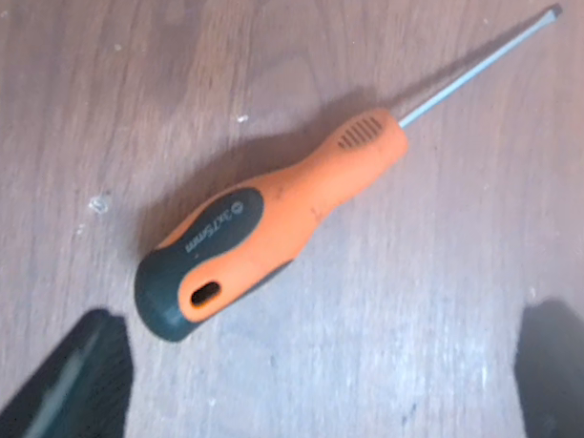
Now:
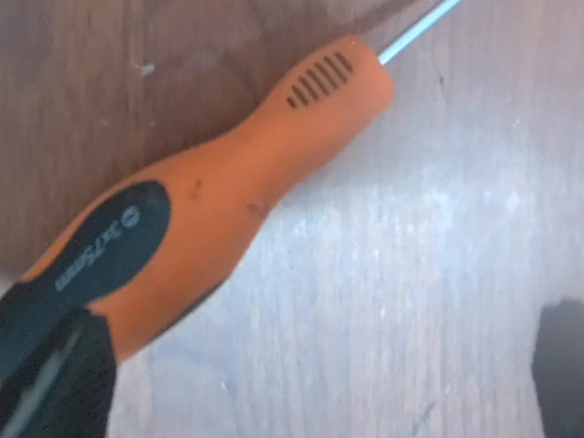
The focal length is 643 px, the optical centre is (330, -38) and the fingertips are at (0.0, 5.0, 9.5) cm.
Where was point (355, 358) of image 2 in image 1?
[364, 355]
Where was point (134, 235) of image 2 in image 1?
[239, 219]
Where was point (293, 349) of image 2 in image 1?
[320, 340]
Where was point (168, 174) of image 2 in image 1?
[260, 184]
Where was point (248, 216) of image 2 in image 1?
[311, 218]
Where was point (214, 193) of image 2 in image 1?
[290, 199]
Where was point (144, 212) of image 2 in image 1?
[246, 205]
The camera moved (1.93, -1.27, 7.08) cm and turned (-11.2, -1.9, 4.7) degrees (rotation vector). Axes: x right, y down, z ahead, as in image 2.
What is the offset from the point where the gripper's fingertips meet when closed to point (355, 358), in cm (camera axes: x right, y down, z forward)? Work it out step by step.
In image 1: (364, 355)
Lens distortion: small
Corrected for the turn = (364, 355) rotated by (11.2, 1.9, -4.7) degrees = (406, 196)
Disparity in y = 196 - 358 = -162 px
Pixels from centre = 196 - (-38) = 234 px
Depth = (focal length · move down - pixels from centre · move ahead) / disparity = (643 · (-1.27) - 234 · 7.08) / (-162) = (-816.61 - 1656.72) / (-162) = -2473.33 / (-162) = 15.3 cm
Right of the camera ≈ 0.6 cm
Down from the camera ≈ 8.8 cm
From the fingertips = (right, down, depth) - fingertips = (0.6, 8.8, 15.3) - (0.0, 5.0, 9.5) = (0.6, 3.8, 5.8) cm
Between the fingers? no
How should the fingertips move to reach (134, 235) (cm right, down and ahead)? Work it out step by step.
In image 1: (239, 219)
Lens distortion: small
Corrected for the turn = (239, 219) rotated by (11.2, 1.9, -4.7) degrees = (280, 87)
Disparity in y = 87 - 235 = -148 px
Pixels from centre = 87 - (-38) = 125 px
Depth = (focal length · move down - pixels from centre · move ahead) / disparity = (643 · (-1.27) - 125 · 7.08) / (-148) = (-816.61 - 885) / (-148) = -1701.61 / (-148) = 11.5 cm
Right of the camera ≈ -3.5 cm
Down from the camera ≈ 4.6 cm
From the fingertips = (right, down, depth) - fingertips = (-3.5, 4.6, 11.5) - (0.0, 5.0, 9.5) = (-3.5, -0.4, 2.0) cm
Between the fingers? no
